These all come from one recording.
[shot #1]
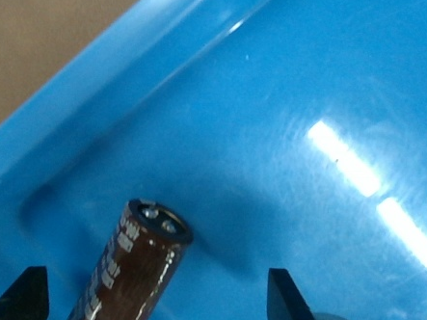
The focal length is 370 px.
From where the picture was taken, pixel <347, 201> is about 161 millimeters away.
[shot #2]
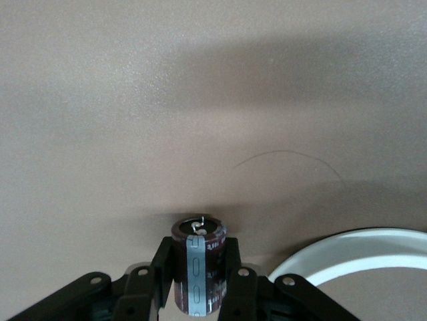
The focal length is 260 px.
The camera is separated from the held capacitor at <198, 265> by 130 millimeters.
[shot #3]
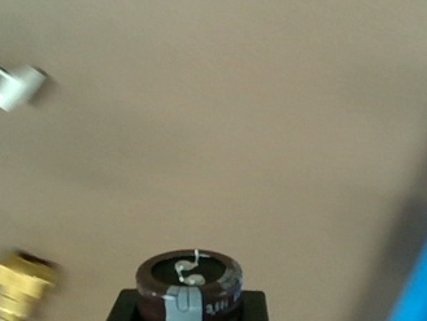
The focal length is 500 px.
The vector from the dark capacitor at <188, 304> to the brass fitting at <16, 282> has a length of 263 millimeters.
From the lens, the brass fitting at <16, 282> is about 353 millimeters away.
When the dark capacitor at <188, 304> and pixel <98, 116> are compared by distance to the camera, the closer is the dark capacitor at <188, 304>.
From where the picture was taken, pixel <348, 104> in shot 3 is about 301 millimeters away.
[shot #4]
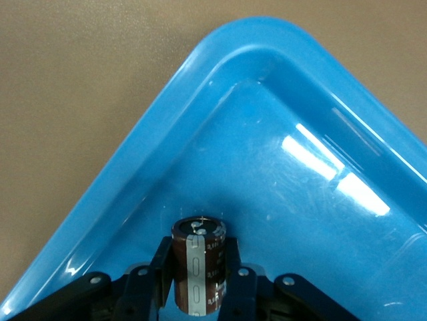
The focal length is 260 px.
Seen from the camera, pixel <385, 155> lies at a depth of 126 millimeters.
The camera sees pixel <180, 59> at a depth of 142 millimeters.
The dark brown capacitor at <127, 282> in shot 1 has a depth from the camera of 136 millimeters.
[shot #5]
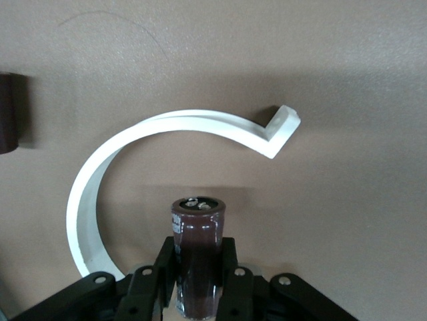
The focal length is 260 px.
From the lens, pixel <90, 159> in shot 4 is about 154 millimeters away.
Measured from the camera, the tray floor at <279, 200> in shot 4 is 155 millimeters away.
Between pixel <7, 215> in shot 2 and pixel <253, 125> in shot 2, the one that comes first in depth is pixel <253, 125> in shot 2.
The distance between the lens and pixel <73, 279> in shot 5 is 205 millimeters.
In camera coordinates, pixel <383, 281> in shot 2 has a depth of 166 millimeters.
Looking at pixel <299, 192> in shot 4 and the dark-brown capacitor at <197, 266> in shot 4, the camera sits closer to the dark-brown capacitor at <197, 266> in shot 4.
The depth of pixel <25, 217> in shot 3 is 366 millimeters.
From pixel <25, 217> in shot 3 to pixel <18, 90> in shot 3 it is 101 millimeters.
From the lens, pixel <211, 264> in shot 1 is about 166 millimeters away.
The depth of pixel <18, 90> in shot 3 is 314 millimeters.
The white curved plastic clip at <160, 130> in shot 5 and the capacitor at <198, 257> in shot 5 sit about 68 millimeters from each other.
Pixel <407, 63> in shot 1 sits 151 millimeters from the camera.
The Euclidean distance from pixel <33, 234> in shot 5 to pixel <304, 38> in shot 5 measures 229 millimeters.
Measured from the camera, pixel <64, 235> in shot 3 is 364 millimeters away.
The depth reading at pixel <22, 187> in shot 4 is 157 millimeters.
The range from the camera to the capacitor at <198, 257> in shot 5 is 129 millimeters.
